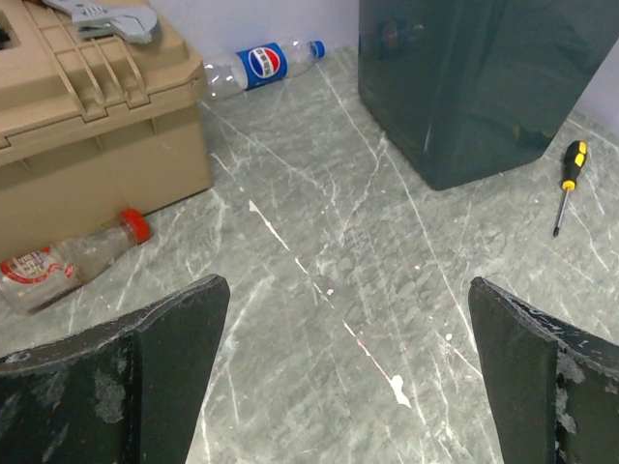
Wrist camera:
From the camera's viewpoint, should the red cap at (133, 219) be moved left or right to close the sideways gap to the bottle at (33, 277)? left
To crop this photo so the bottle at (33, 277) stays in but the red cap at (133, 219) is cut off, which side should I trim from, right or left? right
